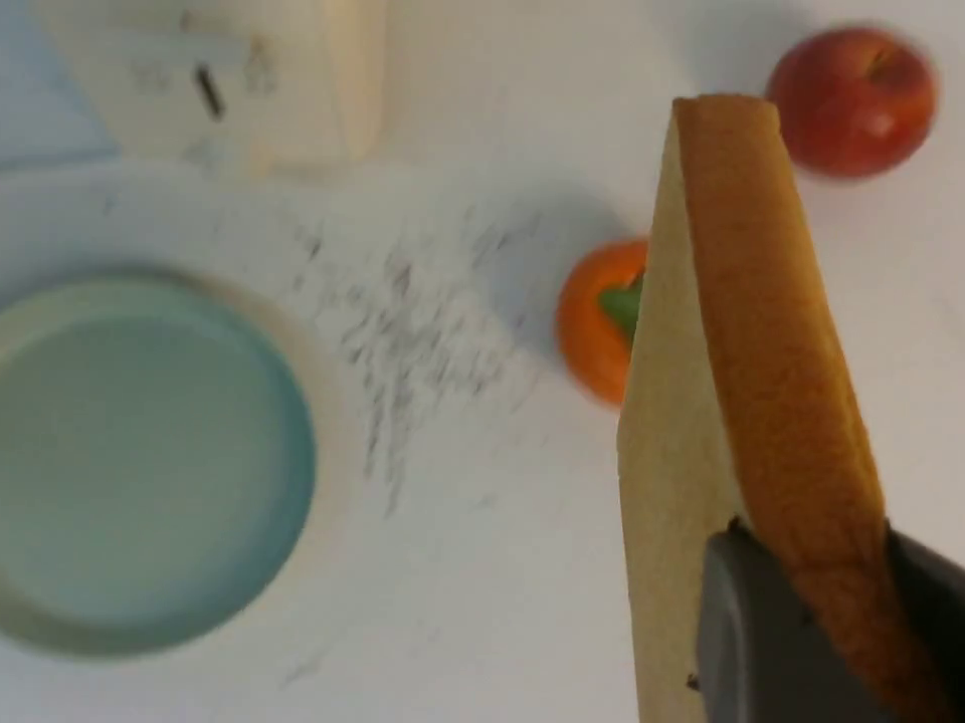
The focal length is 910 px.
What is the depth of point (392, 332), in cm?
45.8
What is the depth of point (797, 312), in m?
0.13
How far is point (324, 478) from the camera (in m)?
0.44
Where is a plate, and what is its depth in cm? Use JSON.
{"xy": [112, 463], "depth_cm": 43.4}
